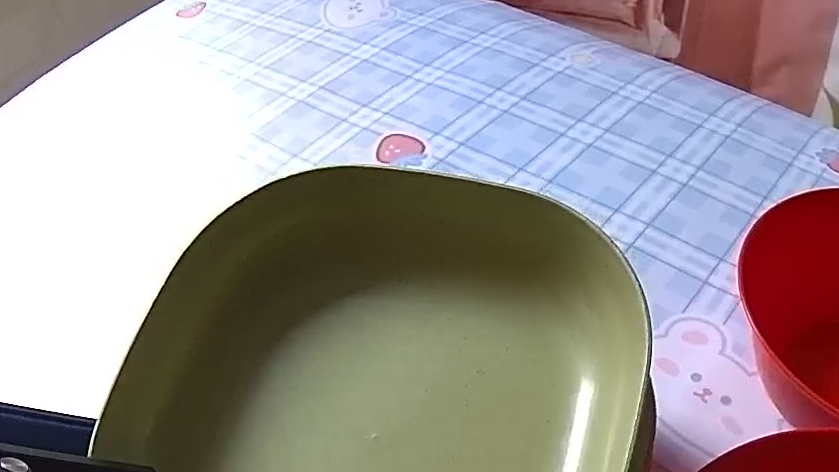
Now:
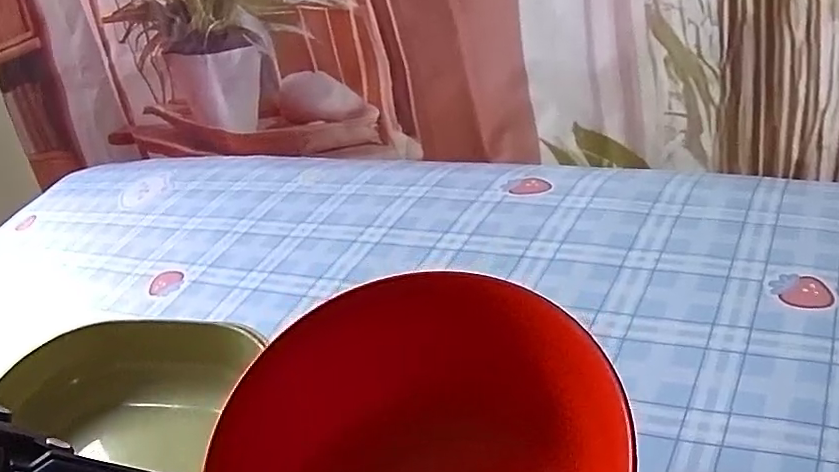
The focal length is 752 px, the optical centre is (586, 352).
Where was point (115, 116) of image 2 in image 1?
out of view
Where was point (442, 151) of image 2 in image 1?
[705, 59]
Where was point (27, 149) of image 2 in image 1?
out of view
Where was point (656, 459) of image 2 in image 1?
out of view
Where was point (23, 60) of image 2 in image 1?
out of view
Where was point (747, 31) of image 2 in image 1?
out of view
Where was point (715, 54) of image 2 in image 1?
out of view
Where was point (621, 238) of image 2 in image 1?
out of view
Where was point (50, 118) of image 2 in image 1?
out of view
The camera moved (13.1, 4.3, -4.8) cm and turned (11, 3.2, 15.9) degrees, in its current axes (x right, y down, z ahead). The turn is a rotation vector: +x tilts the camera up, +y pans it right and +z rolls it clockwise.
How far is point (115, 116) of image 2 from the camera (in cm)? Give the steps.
In image 1: out of view, so can't triangulate
Depth ~ 74.0 cm
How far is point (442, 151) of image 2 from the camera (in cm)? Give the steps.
In image 1: (705, 59)
Lens distortion: too large to triangulate
Depth ~ 61.5 cm
